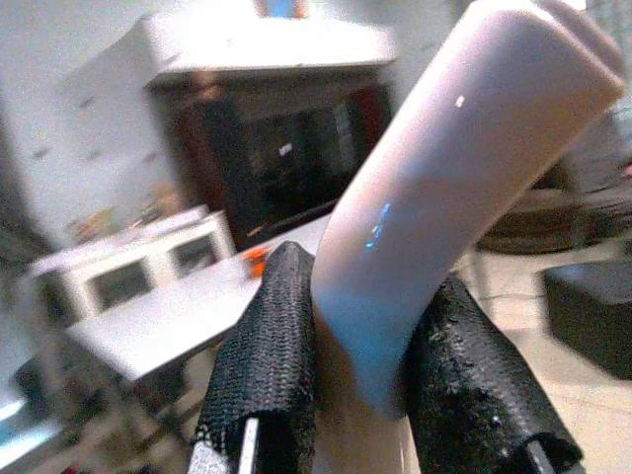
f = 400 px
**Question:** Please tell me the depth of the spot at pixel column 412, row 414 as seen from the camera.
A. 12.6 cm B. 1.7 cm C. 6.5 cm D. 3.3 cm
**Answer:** C. 6.5 cm

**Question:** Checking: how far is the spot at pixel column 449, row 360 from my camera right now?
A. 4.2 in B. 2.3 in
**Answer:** B. 2.3 in

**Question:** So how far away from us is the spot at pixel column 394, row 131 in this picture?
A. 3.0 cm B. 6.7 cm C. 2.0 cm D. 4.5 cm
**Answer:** B. 6.7 cm

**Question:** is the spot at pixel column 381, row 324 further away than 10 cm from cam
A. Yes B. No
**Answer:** B. No

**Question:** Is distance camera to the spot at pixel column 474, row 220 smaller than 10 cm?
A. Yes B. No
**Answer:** A. Yes

